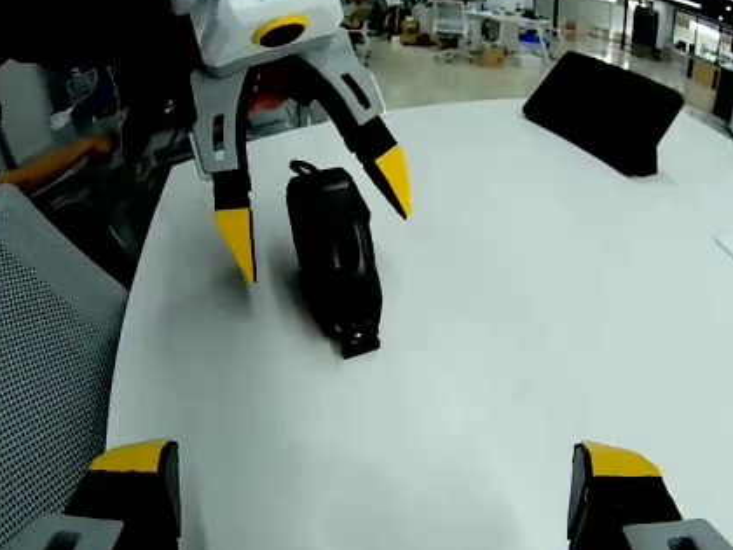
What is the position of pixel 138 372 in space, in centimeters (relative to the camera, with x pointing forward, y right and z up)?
(23.0, -16.8, -7.3)

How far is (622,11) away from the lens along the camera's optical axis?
3.52 m

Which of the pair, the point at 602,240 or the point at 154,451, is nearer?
the point at 154,451

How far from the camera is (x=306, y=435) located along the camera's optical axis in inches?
7.50

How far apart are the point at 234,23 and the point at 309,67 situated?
0.07 m

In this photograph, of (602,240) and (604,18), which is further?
(604,18)

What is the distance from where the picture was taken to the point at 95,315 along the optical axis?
0.27 m

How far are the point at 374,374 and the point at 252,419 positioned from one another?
7.8 centimetres

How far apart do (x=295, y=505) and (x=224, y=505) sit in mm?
41

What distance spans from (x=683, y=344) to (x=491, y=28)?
15.385 feet

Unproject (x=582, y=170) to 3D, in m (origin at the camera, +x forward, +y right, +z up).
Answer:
(0.372, 0.255, 0.123)

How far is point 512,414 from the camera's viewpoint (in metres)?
0.18

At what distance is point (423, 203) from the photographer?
34.6cm

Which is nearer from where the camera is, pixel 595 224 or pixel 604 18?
pixel 595 224

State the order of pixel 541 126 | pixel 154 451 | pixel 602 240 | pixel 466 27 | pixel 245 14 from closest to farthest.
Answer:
pixel 154 451 < pixel 245 14 < pixel 602 240 < pixel 541 126 < pixel 466 27

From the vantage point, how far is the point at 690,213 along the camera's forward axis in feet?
0.95

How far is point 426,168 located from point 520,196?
4.42 inches

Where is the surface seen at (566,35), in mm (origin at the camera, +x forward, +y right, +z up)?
(3942, 2870, 3442)

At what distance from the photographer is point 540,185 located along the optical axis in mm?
351

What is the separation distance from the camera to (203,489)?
0.17m

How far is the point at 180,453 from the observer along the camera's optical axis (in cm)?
18.4

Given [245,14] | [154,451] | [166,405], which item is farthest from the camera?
[166,405]

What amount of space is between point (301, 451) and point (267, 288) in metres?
0.14
